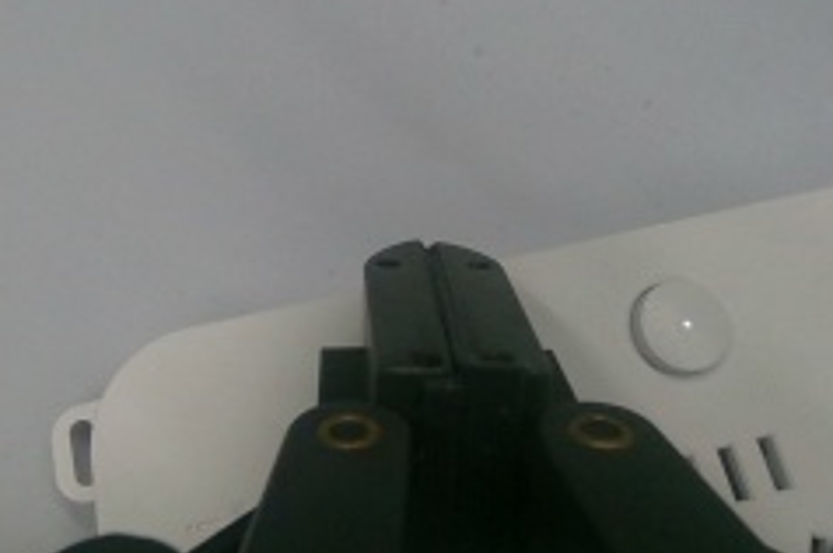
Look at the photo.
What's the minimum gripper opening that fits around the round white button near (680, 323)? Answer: 0.6 inches
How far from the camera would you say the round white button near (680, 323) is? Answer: 4.5 inches
